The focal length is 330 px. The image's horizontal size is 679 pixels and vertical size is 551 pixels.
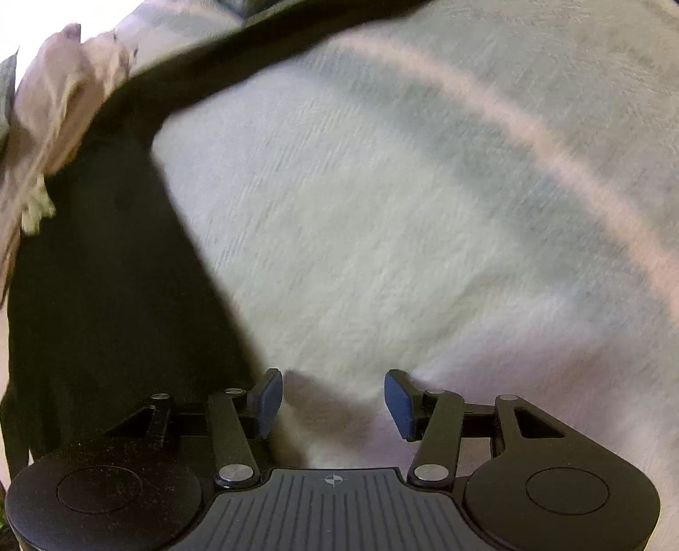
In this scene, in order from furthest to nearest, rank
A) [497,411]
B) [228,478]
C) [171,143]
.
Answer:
[171,143]
[497,411]
[228,478]

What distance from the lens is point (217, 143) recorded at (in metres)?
0.25

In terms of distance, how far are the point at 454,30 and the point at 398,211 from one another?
0.616 feet

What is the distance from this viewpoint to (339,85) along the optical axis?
0.23 m

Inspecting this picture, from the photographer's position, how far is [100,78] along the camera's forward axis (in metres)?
0.41

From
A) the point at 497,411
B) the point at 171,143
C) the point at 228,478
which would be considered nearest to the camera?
the point at 228,478

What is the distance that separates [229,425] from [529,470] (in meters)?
0.07

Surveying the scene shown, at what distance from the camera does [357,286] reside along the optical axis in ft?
0.60

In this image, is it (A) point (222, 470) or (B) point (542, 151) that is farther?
(B) point (542, 151)

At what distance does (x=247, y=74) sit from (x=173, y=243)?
0.18 meters

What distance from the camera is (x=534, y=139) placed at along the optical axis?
172 millimetres

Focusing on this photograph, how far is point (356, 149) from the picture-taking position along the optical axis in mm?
209

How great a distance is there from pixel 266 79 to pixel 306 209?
0.501 feet

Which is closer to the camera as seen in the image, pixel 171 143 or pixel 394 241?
pixel 394 241

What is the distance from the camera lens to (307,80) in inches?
9.54

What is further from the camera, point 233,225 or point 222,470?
point 233,225

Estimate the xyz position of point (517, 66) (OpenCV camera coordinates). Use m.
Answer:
(0.137, -0.161, 0.187)

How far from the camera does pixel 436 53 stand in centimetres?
21.1

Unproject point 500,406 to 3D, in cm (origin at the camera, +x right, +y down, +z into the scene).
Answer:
(4.7, 3.7, 8.2)

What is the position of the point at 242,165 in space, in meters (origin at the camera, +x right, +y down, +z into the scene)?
(-0.073, -0.085, 0.237)

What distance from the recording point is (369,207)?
0.20 meters

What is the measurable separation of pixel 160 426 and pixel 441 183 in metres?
0.18

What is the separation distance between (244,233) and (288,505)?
0.20 metres
